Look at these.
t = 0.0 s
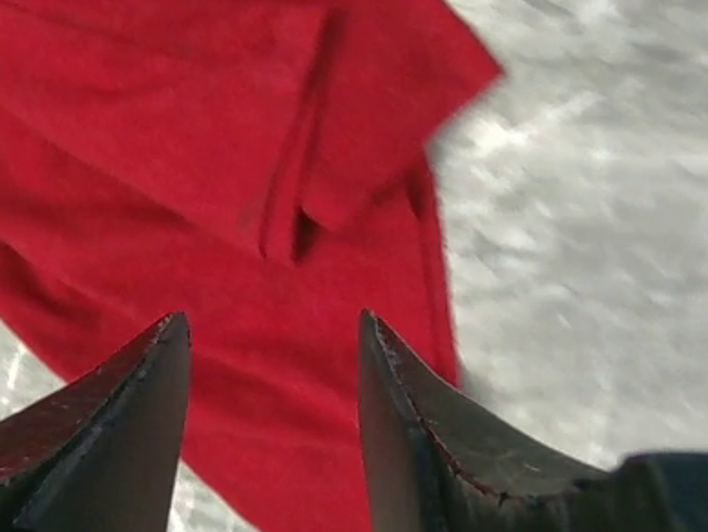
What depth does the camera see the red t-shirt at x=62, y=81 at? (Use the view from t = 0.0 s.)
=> 25.3 cm
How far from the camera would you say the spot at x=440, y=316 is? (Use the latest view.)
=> 29.7 cm
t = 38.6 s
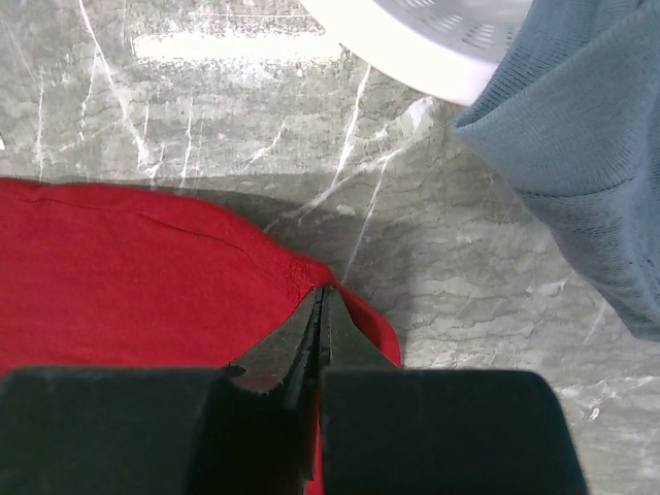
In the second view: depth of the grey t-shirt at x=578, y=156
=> 7.2 cm
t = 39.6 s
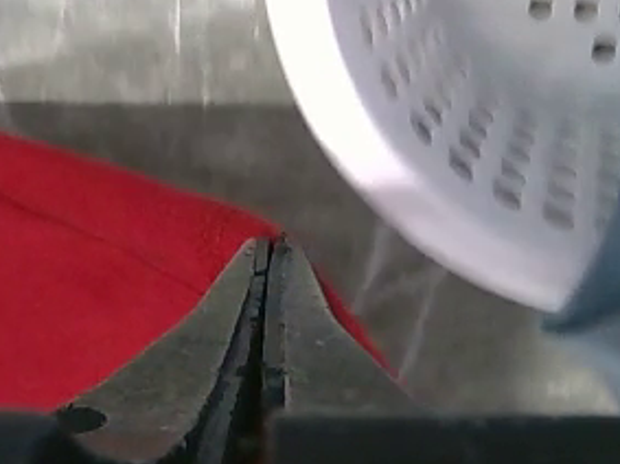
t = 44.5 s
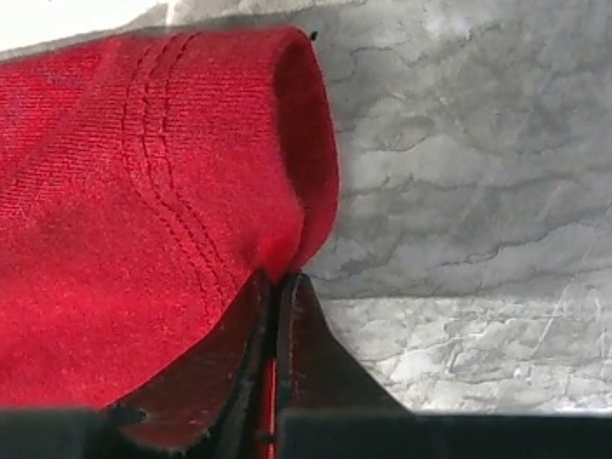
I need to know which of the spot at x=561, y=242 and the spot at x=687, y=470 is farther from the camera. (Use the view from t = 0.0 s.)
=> The spot at x=561, y=242
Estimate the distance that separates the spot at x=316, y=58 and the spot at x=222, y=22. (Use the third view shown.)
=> 9.8 cm
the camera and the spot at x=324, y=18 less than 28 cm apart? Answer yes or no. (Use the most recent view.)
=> Yes
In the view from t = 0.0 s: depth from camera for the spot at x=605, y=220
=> 27.2 cm
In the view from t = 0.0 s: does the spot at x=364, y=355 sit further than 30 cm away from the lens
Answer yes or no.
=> No
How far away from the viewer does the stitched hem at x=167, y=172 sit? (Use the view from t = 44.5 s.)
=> 12.4 cm
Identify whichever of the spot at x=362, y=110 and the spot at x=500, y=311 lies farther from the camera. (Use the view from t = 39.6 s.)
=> The spot at x=500, y=311
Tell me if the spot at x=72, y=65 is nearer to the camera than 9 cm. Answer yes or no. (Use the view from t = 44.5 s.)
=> No
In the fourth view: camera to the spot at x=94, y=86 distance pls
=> 12.2 cm
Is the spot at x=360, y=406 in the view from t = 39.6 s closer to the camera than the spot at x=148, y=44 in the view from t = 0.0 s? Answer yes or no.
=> Yes
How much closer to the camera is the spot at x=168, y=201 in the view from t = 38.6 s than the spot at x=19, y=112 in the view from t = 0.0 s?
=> 3.9 cm
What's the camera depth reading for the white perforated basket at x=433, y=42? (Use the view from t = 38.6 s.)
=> 8.6 cm
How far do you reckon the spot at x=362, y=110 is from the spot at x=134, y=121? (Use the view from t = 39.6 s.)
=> 12.4 cm
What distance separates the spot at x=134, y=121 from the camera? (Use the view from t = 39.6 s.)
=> 26.8 cm
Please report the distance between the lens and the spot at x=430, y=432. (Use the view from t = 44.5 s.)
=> 3.3 cm
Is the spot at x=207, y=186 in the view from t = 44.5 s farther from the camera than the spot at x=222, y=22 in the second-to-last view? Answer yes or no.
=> No
